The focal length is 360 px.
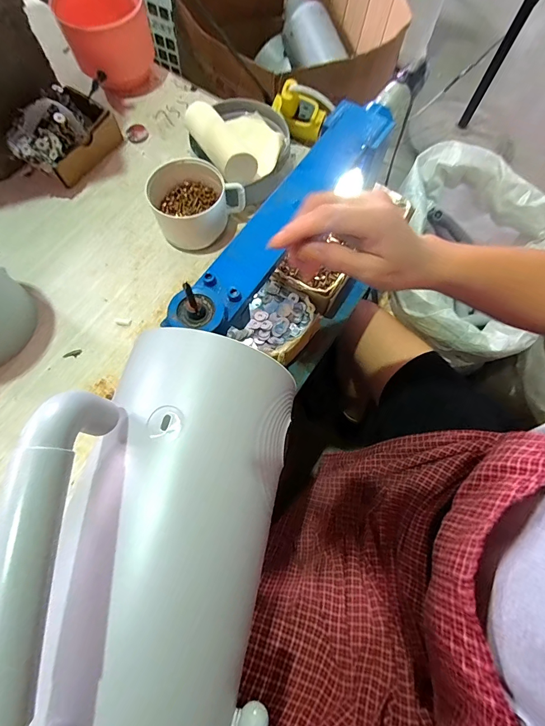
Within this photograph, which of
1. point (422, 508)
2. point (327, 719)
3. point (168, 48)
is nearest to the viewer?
point (327, 719)

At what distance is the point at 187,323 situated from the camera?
1.030ft

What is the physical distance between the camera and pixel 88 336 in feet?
1.700

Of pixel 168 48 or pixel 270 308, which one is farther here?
pixel 168 48

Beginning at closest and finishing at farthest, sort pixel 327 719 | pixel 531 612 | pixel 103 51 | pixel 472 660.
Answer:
1. pixel 531 612
2. pixel 472 660
3. pixel 327 719
4. pixel 103 51

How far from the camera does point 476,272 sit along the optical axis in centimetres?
33.0

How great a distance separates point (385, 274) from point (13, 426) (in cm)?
49.0

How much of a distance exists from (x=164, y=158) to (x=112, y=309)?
0.296 m

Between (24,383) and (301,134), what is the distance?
592mm

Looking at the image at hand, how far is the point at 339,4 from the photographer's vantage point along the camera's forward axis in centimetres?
113.4

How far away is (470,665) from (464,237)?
96.5cm

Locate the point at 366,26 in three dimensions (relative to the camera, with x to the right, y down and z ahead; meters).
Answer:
(0.290, -1.041, 1.124)

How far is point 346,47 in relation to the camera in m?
1.214

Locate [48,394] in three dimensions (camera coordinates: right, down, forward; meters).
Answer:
(-0.298, 0.041, 0.484)

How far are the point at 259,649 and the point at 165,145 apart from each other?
2.456ft

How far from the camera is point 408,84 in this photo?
1.640ft

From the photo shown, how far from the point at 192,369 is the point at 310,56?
1494 millimetres

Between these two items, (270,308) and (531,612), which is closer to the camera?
(531,612)

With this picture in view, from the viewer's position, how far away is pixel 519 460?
0.306 metres

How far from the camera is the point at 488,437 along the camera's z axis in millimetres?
517

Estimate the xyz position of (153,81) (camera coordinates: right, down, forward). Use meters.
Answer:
(-0.233, -0.548, 0.708)

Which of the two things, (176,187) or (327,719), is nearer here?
(327,719)

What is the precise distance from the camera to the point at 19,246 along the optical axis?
57.4cm
